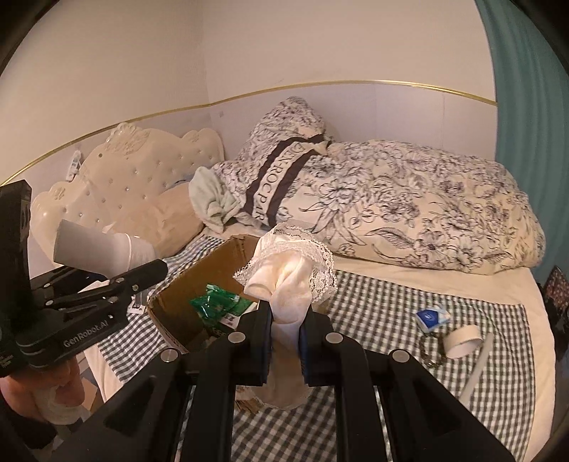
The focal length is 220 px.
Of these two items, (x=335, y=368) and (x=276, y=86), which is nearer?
(x=335, y=368)

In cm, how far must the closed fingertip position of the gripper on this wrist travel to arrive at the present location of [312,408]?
28.1

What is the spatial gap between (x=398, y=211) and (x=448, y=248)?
17.3cm

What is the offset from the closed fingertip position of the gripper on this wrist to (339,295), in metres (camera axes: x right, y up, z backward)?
(0.128, -0.096, -0.364)

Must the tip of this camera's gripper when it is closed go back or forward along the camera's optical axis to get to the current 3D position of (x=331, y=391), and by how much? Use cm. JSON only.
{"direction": "forward", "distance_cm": 16.7}

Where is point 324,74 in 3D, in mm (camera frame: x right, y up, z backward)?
(239, 970, -1017)

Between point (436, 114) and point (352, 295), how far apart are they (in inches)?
41.58

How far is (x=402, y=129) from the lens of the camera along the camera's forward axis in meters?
0.958

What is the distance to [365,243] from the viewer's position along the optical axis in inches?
21.74

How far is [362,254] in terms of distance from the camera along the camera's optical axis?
569 mm

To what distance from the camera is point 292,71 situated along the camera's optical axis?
3.608ft

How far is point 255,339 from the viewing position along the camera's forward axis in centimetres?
7.6

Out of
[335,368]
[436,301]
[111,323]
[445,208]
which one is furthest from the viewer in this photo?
[445,208]

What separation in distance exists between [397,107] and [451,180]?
595mm

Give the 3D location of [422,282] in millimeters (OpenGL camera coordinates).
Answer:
(358, -113, -478)

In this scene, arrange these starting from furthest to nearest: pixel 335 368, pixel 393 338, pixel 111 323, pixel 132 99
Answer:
pixel 132 99
pixel 393 338
pixel 111 323
pixel 335 368

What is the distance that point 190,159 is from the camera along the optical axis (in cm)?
145.6

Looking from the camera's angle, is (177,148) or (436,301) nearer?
(436,301)

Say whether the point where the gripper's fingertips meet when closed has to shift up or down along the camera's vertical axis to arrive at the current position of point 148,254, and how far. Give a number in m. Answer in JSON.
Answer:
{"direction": "up", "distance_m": 0.024}

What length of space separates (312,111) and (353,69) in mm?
395

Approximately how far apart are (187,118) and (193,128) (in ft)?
0.346

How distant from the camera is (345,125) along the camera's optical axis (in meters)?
1.128

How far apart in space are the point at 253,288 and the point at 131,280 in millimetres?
95

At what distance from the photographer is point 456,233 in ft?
1.499

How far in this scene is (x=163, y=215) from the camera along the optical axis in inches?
29.09

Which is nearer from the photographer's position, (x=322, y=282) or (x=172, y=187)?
(x=322, y=282)

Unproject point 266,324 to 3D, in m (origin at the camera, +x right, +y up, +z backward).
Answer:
(-0.007, -0.035, -0.084)
